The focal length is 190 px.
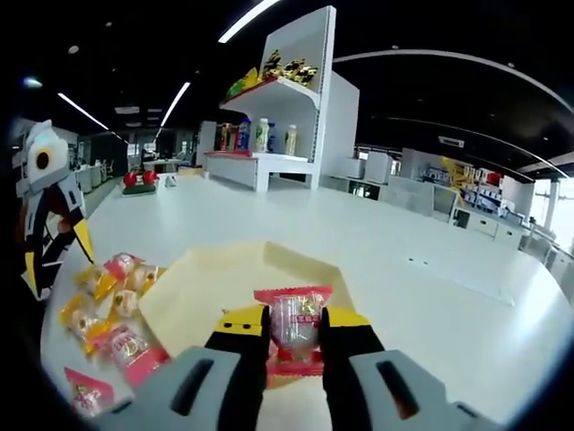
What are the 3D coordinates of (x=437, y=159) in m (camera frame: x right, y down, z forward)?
(3.900, -1.559, 3.959)

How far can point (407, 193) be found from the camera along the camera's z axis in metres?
1.502

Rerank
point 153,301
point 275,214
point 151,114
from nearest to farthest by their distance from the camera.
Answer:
point 153,301
point 275,214
point 151,114

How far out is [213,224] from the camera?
0.391 m

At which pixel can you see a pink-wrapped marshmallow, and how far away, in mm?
(296, 323), 89 mm

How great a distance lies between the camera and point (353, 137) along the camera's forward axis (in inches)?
122.38

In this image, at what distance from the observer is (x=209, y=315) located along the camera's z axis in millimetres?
153

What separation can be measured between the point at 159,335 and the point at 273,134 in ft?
3.601

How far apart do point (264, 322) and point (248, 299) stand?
11.4 cm

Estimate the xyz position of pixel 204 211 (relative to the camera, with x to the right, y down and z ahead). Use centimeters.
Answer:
(-24.4, -1.3, 46.6)

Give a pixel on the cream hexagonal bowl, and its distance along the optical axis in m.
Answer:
(211, 283), 0.200 m

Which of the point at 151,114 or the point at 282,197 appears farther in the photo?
the point at 151,114

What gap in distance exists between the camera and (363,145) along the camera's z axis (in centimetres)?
490.8

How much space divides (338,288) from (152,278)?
212mm

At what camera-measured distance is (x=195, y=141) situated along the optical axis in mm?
4958

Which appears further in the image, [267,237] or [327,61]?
[327,61]

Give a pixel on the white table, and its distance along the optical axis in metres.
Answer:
(430,296), 0.206 metres

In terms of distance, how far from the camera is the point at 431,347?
12.3 cm

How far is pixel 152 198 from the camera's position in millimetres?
530

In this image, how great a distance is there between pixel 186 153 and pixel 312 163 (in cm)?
540.2
